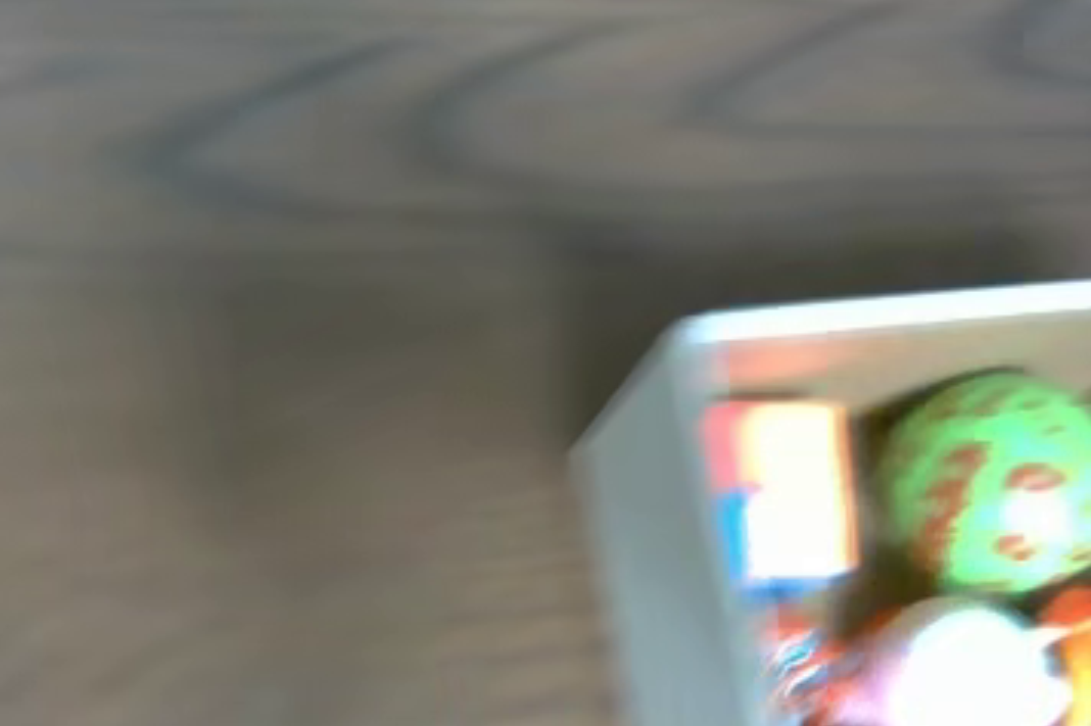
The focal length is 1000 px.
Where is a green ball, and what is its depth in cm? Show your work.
Position in the image: (1003, 470)
Endpoints: (921, 569), (1086, 404)
Size in the image = sqrt((1086 - 921)**2 + (569 - 404)**2) = 233 px
True size ~ 6.5 cm
Depth = focal length * true size / size in the image = 1000 * 6.5 / 233 = 27.9 cm
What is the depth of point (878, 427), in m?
0.34
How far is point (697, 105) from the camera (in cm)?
37.2
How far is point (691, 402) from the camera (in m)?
0.23
